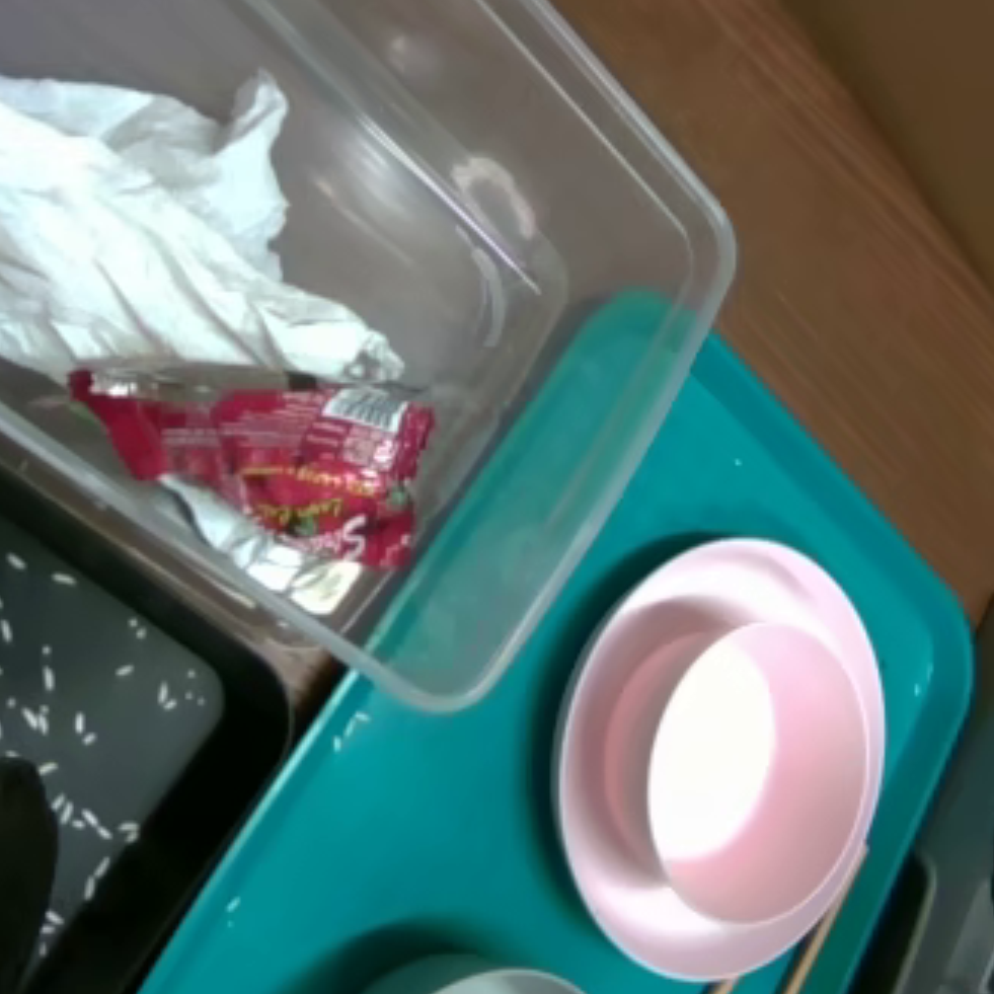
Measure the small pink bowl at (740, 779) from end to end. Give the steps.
Real span ≈ 12.2 cm
Opposite edges: (719, 635), (757, 921)
Span in the image = √((757 - 719)² + (921 - 635)²) = 289 px
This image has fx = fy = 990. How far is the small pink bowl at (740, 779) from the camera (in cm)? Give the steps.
Distance from the camera = focal length · real span / span in the image = 990 · 12.2 / 289 = 41.8 cm
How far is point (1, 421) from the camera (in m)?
0.258
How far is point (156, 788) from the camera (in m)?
0.318
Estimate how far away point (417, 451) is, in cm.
34.3
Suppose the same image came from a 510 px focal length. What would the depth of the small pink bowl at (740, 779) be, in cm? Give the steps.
Distance from the camera = focal length · real span / span in the image = 510 · 12.2 / 289 = 21.5 cm
